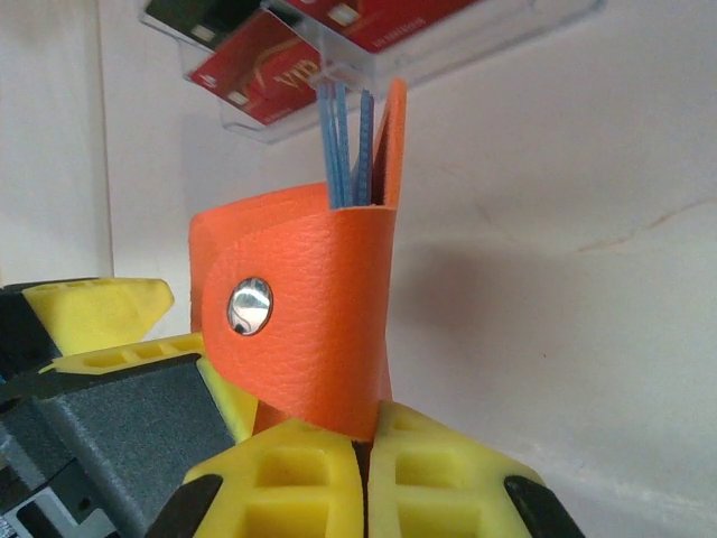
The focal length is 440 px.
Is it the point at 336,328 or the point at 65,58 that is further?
the point at 65,58

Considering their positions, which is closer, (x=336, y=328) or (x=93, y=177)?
(x=336, y=328)

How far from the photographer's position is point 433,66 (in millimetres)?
176

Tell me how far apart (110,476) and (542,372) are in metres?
0.13

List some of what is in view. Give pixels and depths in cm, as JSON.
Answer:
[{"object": "holder", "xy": [308, 325], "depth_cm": 6.7}, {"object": "snap", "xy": [249, 306], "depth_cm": 7.1}]

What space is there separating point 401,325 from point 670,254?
0.350 feet

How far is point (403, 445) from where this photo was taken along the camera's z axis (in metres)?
0.07

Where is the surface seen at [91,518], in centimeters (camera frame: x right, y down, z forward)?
(-6.8, 6.4, 11.2)

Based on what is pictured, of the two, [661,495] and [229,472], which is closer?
[229,472]

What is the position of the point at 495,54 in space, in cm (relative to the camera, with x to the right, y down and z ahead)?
(5.0, -7.7, 15.7)

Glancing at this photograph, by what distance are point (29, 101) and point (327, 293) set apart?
725 mm

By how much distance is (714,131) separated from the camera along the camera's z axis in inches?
4.40

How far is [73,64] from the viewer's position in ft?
2.06

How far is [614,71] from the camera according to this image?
0.421 ft

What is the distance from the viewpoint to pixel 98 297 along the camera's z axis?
21.1cm

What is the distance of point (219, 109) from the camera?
33.2 cm

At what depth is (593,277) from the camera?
5.33 inches

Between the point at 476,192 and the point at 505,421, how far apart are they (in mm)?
86
